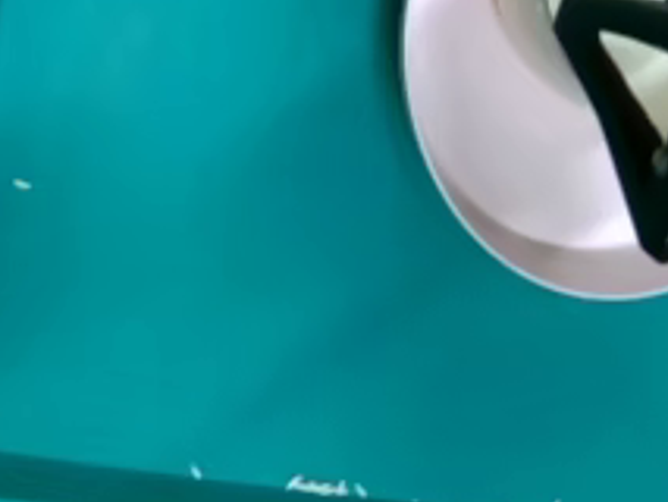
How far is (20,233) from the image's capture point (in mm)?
325

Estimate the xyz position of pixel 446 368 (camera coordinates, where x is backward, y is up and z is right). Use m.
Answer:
(-0.399, -0.043, 0.041)

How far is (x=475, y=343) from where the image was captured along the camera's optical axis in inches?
15.79

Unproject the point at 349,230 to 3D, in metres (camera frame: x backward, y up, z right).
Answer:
(-0.372, 0.008, 0.005)

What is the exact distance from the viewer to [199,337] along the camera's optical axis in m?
0.357

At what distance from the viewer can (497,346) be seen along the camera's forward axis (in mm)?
406

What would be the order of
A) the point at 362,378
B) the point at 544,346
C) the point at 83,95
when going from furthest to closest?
the point at 544,346
the point at 362,378
the point at 83,95

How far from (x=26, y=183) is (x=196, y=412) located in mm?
101

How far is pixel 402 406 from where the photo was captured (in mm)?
394

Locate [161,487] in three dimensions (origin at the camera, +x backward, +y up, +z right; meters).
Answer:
(-0.359, -0.081, -0.061)

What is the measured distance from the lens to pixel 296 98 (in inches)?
13.95

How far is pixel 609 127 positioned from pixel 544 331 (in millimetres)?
137

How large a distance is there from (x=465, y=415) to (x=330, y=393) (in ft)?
0.187

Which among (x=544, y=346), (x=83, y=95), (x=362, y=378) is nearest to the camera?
(x=83, y=95)

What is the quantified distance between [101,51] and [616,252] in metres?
0.213

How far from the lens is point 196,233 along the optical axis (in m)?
0.349

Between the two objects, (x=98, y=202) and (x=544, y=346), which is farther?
(x=544, y=346)

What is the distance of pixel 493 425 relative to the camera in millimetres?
411

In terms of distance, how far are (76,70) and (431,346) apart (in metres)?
0.167

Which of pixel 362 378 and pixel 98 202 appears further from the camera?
pixel 362 378

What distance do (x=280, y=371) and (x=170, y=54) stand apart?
0.119m

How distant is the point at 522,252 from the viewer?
0.387 meters

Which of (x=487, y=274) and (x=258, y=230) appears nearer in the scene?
(x=258, y=230)
